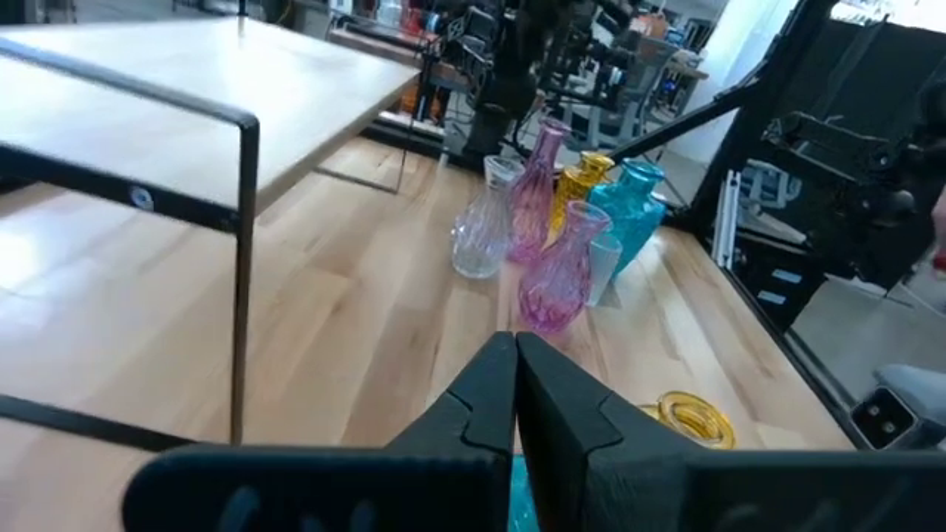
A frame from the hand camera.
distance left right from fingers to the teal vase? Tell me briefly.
Should be 14.6 cm right.

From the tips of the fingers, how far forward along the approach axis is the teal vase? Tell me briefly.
About 40.1 cm along the axis.

